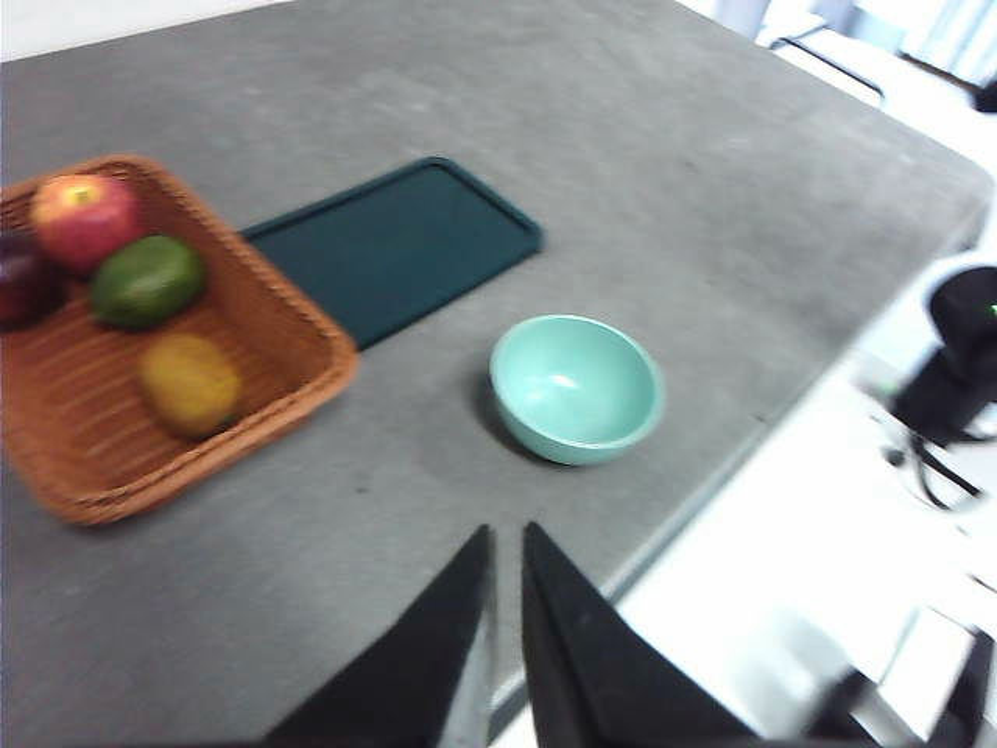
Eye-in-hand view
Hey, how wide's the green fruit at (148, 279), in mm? about 55 mm
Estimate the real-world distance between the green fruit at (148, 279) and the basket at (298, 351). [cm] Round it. about 11 cm
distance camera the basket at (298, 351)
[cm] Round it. about 48 cm
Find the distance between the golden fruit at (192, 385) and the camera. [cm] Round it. about 44 cm
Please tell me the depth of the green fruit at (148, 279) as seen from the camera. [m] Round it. about 0.48 m
